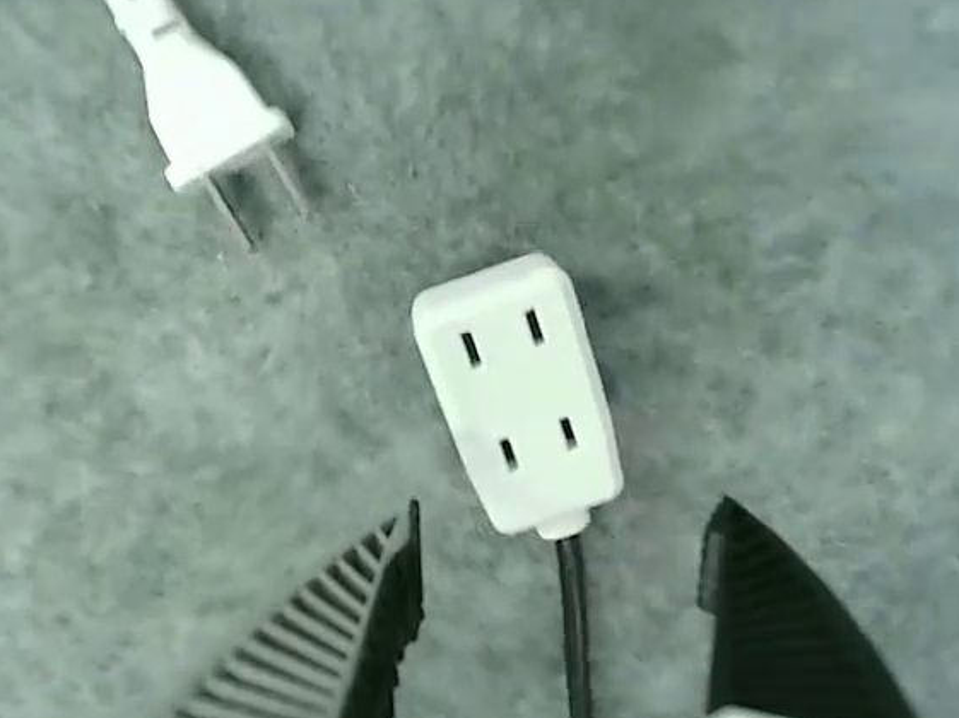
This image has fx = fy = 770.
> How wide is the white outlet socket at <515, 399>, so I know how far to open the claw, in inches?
1.2 in
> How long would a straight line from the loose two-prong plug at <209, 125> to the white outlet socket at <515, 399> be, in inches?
2.9 in
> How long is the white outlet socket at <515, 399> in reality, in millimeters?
50 mm
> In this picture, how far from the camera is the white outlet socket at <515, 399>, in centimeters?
14.3 cm
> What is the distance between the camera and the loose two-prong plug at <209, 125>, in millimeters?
139 mm
